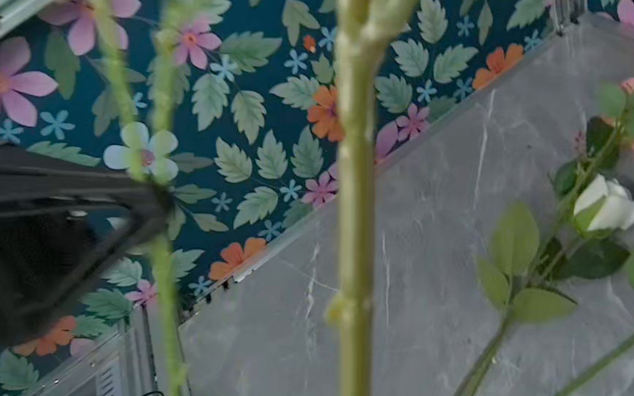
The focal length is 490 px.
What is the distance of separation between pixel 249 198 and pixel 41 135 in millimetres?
270

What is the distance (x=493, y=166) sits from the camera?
0.601 metres

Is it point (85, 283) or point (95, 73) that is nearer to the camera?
point (85, 283)

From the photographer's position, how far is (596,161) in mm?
503

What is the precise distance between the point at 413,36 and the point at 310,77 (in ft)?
0.530

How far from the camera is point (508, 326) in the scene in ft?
1.532

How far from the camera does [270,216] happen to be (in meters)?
0.758

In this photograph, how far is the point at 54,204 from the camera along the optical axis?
0.614 ft

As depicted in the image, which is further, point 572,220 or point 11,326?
point 572,220

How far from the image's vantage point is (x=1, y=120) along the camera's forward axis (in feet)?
1.855

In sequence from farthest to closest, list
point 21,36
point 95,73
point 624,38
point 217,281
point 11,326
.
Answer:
point 217,281
point 624,38
point 95,73
point 21,36
point 11,326

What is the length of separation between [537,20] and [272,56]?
430 millimetres

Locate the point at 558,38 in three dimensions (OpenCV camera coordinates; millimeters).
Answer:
(363, -223, 713)

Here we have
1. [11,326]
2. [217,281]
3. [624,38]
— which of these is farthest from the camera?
[217,281]

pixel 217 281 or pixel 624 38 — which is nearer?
pixel 624 38

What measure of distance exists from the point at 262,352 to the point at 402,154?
1.038 feet

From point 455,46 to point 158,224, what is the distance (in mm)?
639

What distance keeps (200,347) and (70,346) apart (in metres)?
0.240

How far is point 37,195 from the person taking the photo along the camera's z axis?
0.186m

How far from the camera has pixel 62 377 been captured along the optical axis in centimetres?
73.1

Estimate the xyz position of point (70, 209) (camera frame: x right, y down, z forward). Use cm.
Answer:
(-9.1, 0.4, 18.9)

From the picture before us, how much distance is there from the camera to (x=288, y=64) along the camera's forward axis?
0.651m

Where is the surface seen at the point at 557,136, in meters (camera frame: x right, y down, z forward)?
(0.296, -0.070, 0.583)
